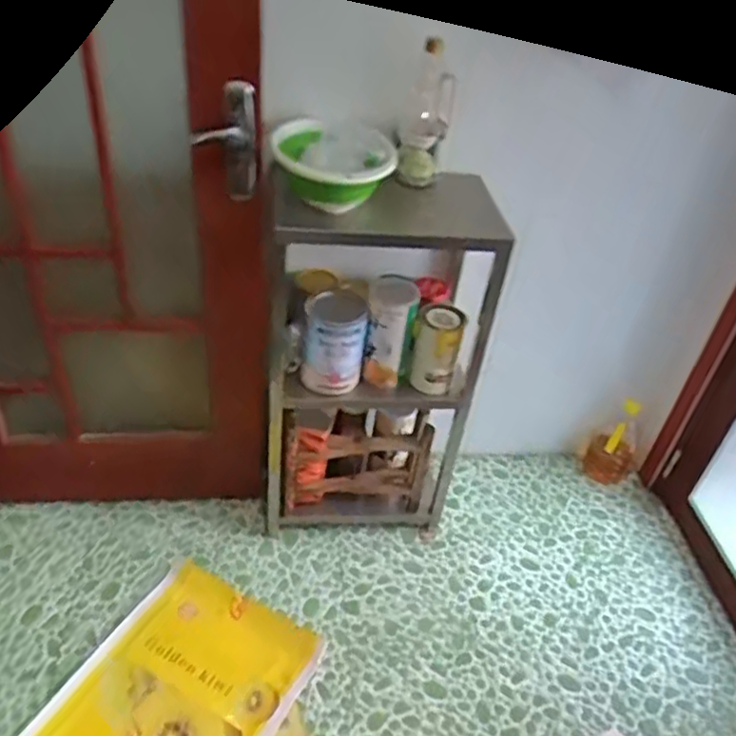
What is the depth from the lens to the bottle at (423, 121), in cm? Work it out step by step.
Edges: (442, 38), (400, 180)
Physical size parallel to the image plane: about 26.4 cm
Apparent size = sqrt((442 - 400)^2 + (180 - 38)^2) = 148 px
Focal length: about 670 px
Depth = focal length * physical size / apparent size = 670 * 26.4 / 148 = 119.5 cm
